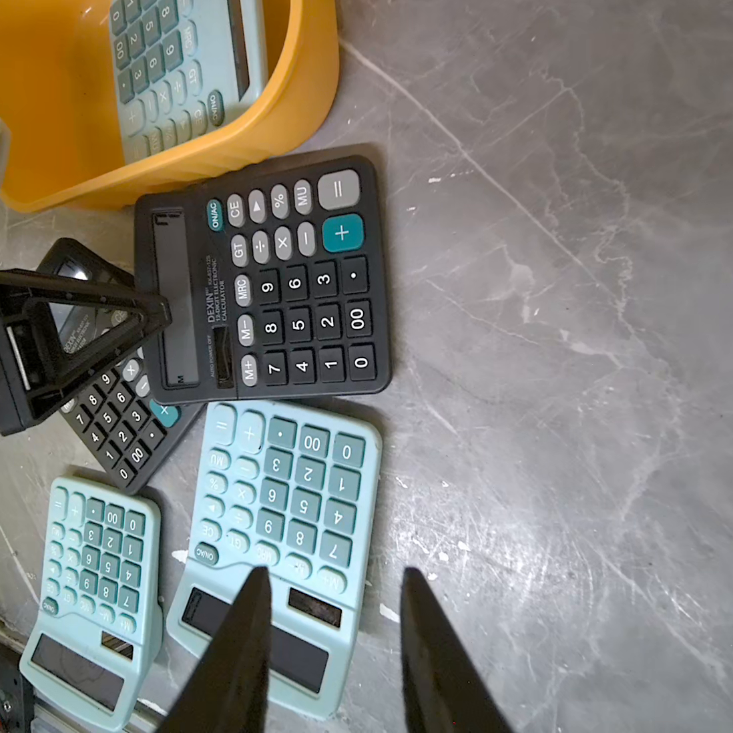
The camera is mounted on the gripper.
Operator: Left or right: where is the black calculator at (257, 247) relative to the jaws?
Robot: left
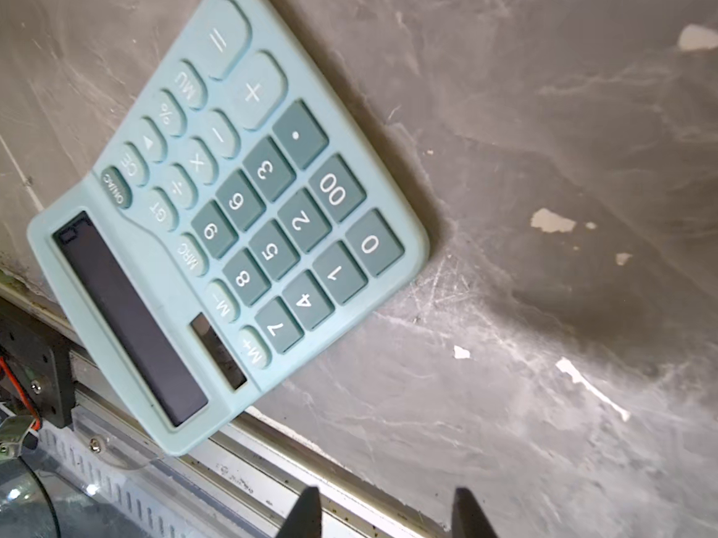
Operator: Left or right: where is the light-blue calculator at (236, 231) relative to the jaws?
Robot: left
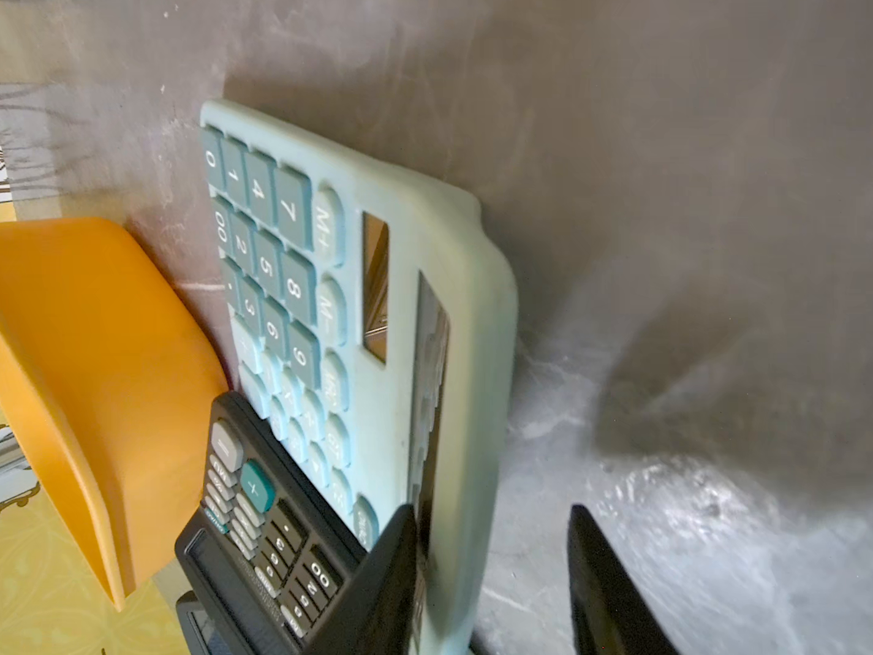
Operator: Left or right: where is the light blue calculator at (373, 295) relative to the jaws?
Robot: left
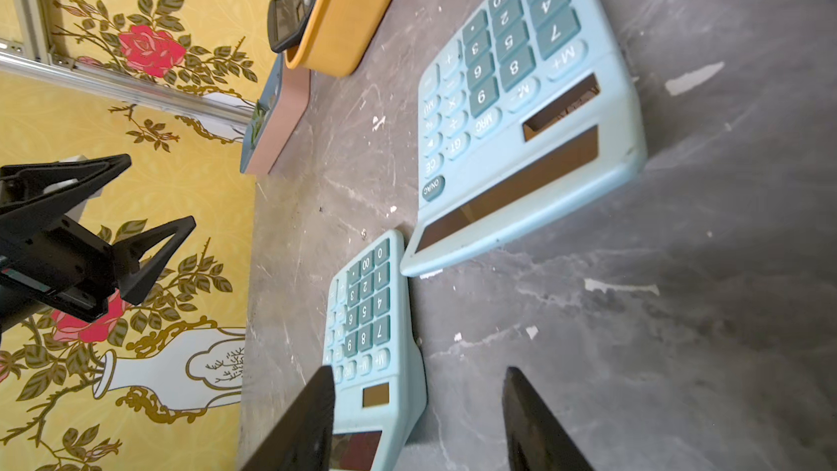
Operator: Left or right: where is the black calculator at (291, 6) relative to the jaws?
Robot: left
